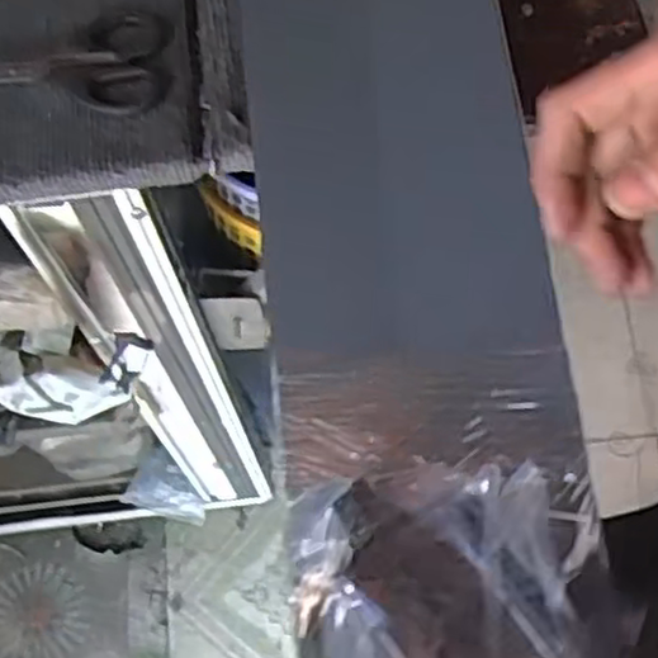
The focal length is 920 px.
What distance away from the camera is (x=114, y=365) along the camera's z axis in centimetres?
81.7

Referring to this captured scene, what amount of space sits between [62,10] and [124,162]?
0.104 meters

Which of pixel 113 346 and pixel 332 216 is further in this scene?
pixel 113 346

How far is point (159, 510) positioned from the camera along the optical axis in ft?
4.233

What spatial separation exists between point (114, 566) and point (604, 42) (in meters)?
1.128

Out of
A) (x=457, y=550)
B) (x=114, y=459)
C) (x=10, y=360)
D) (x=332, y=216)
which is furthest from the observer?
(x=114, y=459)

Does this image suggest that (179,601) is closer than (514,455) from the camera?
No

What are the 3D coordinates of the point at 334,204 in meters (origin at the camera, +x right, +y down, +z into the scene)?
(0.003, -0.068, 0.516)

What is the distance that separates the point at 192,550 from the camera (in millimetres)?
1413

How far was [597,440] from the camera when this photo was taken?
57.52 inches

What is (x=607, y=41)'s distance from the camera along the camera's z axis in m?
0.537

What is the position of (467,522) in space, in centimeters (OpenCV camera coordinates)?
(5.1, 7.1, 33.2)

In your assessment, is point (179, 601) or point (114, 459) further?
point (179, 601)

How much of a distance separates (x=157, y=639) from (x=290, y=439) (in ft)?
3.647

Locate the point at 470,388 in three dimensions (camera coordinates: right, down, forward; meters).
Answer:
(0.058, 0.024, 0.372)

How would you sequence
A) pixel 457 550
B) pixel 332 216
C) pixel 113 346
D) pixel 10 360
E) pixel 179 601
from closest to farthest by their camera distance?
1. pixel 457 550
2. pixel 332 216
3. pixel 113 346
4. pixel 10 360
5. pixel 179 601

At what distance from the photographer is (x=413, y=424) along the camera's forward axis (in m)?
0.366

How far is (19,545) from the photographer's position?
1.413 meters

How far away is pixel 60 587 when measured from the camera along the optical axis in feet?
4.586

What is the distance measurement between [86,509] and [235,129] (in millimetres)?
909

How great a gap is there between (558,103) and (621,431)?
1.236 m

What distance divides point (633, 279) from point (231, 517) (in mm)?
1148

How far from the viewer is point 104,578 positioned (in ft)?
4.605
